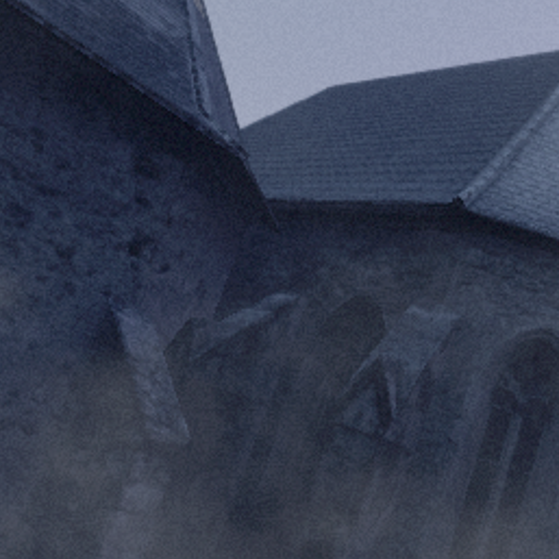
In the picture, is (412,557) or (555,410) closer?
(412,557)

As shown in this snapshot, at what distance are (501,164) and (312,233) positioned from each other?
2.90 meters

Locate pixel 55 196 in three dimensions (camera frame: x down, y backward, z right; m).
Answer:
(-0.80, -7.72, -2.16)

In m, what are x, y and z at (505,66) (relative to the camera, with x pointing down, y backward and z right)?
(-3.93, -12.58, 4.24)

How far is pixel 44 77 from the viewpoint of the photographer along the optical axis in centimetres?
761

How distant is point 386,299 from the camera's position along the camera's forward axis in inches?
345

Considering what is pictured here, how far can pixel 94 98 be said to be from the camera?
7.91m

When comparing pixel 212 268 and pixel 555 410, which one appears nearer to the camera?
pixel 555 410

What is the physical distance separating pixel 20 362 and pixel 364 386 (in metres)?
3.48

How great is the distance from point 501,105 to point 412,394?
19.4 feet

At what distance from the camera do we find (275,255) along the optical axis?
34.9 ft

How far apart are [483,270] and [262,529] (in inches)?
171

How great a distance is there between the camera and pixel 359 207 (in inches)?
363

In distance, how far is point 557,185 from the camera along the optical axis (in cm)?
864

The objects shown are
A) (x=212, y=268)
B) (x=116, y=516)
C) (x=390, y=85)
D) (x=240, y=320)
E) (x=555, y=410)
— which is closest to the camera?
(x=116, y=516)

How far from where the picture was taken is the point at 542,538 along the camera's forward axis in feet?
23.6

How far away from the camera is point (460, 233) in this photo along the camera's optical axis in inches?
328

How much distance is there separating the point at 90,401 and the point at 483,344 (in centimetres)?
430

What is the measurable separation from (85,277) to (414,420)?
3805 millimetres

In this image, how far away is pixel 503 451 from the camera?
782cm

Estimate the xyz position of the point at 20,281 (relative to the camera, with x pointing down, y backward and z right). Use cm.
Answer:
(6, -755, -246)

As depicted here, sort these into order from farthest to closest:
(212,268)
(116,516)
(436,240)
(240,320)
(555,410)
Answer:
(212,268), (240,320), (436,240), (555,410), (116,516)

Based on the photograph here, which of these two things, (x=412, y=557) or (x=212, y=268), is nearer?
(x=412, y=557)
